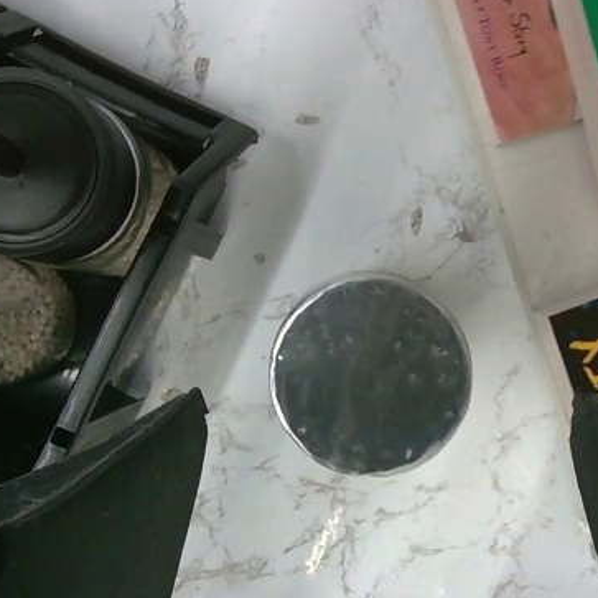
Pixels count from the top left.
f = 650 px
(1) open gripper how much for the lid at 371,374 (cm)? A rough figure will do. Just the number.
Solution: 6
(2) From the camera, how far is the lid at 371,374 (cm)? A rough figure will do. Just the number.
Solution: 18
